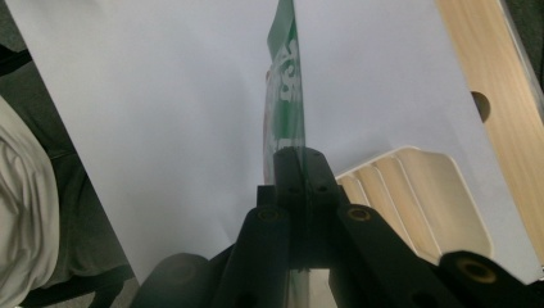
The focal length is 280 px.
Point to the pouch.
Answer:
(286, 96)

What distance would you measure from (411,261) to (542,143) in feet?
1.604

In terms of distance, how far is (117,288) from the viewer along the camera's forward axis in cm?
63.0

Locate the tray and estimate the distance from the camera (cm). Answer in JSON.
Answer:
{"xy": [418, 195], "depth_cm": 34.8}

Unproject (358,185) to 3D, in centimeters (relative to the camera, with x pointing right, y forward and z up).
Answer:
(10.7, 33.9, -3.7)

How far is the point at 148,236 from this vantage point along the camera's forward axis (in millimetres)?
362

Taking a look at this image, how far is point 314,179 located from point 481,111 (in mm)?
414

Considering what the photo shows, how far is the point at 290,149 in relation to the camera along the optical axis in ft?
0.412

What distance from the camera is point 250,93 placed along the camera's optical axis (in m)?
0.354

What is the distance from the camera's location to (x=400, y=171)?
0.323 metres

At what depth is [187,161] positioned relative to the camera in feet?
1.170

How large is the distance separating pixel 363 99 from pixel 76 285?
0.637 m

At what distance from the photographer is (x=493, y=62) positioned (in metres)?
0.384

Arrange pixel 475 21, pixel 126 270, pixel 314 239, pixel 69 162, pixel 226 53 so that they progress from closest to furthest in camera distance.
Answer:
pixel 314 239, pixel 226 53, pixel 475 21, pixel 69 162, pixel 126 270

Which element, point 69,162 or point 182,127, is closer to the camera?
point 182,127

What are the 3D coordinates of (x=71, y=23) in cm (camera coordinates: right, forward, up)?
(-24.9, 34.4, 16.3)

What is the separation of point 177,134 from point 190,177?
2.28 inches

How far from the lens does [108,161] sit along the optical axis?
1.163ft

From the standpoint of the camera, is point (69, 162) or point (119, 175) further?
point (69, 162)
